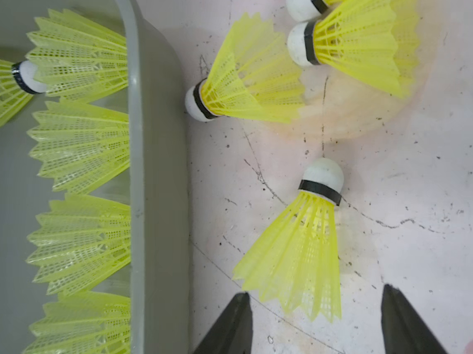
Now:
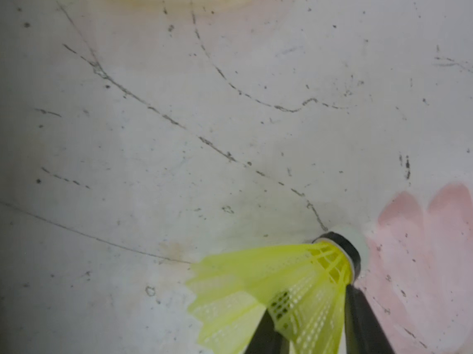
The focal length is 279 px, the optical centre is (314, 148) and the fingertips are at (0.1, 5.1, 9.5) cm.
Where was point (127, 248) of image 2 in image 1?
[260, 303]
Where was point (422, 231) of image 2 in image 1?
out of view
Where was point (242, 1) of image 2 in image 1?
[359, 133]
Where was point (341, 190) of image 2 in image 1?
[429, 308]
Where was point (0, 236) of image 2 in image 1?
[198, 272]
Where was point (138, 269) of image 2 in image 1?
[264, 321]
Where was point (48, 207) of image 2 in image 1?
[222, 261]
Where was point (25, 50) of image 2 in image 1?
[224, 161]
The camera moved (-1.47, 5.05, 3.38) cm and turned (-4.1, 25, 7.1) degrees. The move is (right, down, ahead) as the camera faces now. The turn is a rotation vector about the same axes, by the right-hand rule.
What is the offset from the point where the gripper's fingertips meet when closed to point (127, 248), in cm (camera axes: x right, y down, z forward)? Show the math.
Match in image 1: (260, 303)
Lens distortion: small, but non-square pixels can throw off triangulation
Depth: about 13.3 cm
Right of the camera: about -8.9 cm
Down from the camera: about 4.5 cm
From the fingertips = (right, down, depth) - fingertips = (-8.9, 4.5, 13.3) - (0.1, 5.1, 9.5) = (-9.0, -0.6, 3.8) cm
Is that point where the fingertips would close? no
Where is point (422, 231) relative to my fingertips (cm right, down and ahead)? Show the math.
Match in image 1: out of view, so can't triangulate
Depth: about 16.3 cm
Right of the camera: about 6.3 cm
Down from the camera: about 4.5 cm
From the fingertips = (right, down, depth) - fingertips = (6.3, 4.5, 16.3) - (0.1, 5.1, 9.5) = (6.2, -0.6, 6.8) cm
Is that point where the fingertips would close? no
